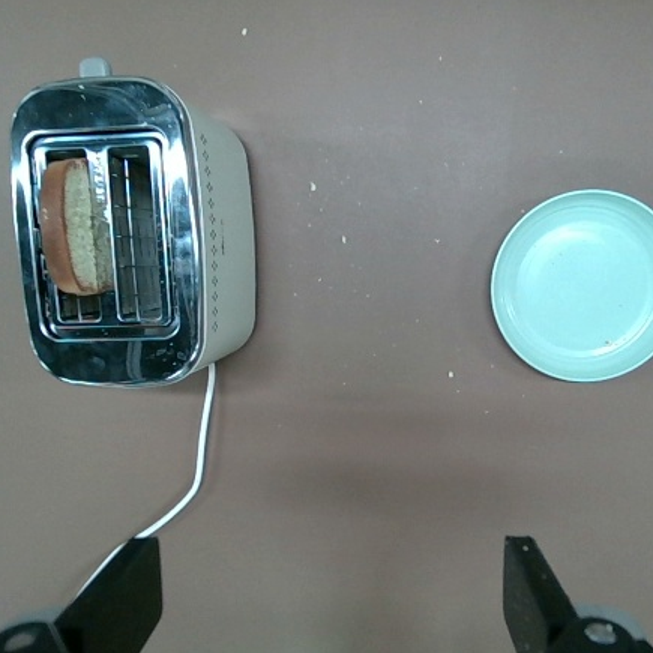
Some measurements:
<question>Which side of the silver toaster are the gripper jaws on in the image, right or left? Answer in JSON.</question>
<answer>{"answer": "right"}</answer>
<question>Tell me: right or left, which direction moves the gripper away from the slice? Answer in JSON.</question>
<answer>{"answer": "right"}</answer>
